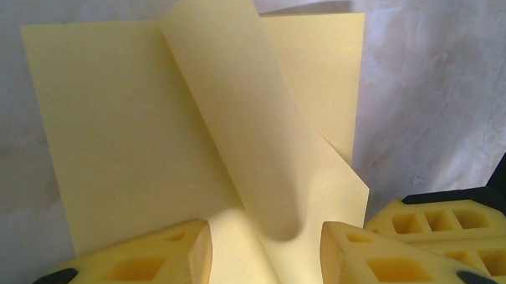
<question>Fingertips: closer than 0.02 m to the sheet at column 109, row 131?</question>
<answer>No.</answer>
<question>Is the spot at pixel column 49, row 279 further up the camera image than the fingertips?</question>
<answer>No.</answer>
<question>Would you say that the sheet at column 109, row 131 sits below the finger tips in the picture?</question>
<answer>No.</answer>
